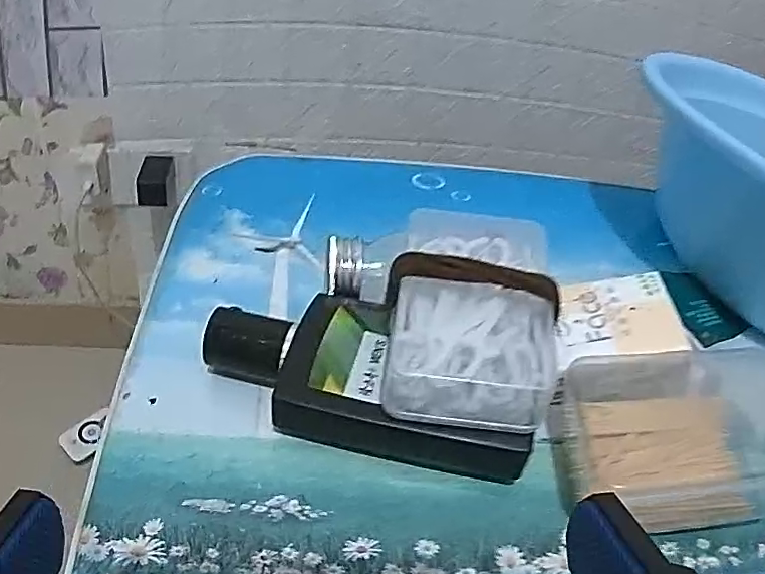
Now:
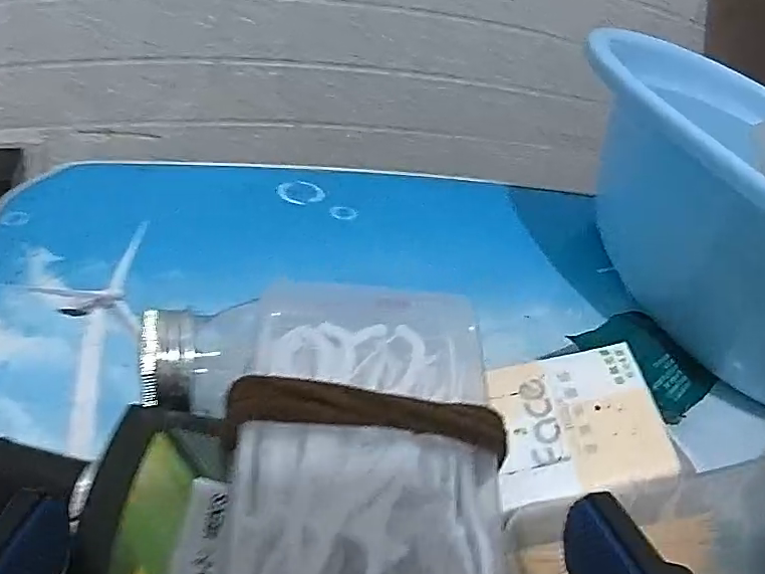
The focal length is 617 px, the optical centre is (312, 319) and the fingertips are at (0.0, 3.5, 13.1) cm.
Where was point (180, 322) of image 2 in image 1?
[353, 245]
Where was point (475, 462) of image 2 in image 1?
[540, 309]
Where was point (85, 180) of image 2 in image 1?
[260, 166]
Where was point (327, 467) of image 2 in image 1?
[451, 306]
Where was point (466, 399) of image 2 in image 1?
[535, 272]
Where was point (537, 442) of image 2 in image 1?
[590, 327]
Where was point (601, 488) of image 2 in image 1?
[631, 353]
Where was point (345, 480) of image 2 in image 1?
[461, 313]
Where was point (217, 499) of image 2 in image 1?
[379, 342]
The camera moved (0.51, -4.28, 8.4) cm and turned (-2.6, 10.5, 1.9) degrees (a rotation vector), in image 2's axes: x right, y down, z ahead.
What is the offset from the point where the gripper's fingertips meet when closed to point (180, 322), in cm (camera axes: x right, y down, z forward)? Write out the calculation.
Same point in image 1: (353, 245)
Lens distortion: small
Corrected for the turn = (353, 245) rotated by (2.6, -10.5, -1.9) degrees = (236, 216)
Shift in y = 216 − 322 = -106 px
Pixels from centre = 216 − 319 = -103 px
Depth = (focal length × move down − pixels from centre × move ahead) ÷ shift = (617 × (-4.28) − (-103) × 8.4) ÷ (-106) = (-2640.76 − (-865.2)) ÷ (-106) = -1775.56 ÷ (-106) = 16.8 cm
Right of the camera = (x − centre x) × depth ÷ focal length = (180 − 312) × 16.8 ÷ 617 = -3.6 cm
Down from the camera = (y − centre y) × depth ÷ focal length = (322 − 319) × 16.8 ÷ 617 = 0.1 cm
Offset = (right, down, depth) − fingertips = (-3.6, 0.1, 16.8) − (0.0, 3.5, 13.1) = (-3.6, -3.4, 3.7) cm
Between the fingers? no
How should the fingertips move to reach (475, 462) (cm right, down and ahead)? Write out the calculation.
Same point in image 1: (540, 309)
Lens distortion: small
Corrected for the turn = (540, 309) rotated by (2.6, -10.5, -1.9) degrees = (418, 277)
Shift in y = 277 − 462 = -185 px
Pixels from centre = 277 − 319 = -42 px
Depth = (focal length × move down − pixels from centre × move ahead) ÷ shift = (617 × (-4.28) − (-42) × 8.4) ÷ (-185) = (-2640.76 − (-352.8)) ÷ (-185) = -2287.96 ÷ (-185) = 12.4 cm
Right of the camera ≈ 3.4 cm
Down from the camera ≈ 3.0 cm
Offset = (right, down, depth) − fingertips = (3.4, 3.0, 12.4) − (0.0, 3.5, 13.1) = (3.4, -0.5, -0.7) cm
Between the fingers? maybe
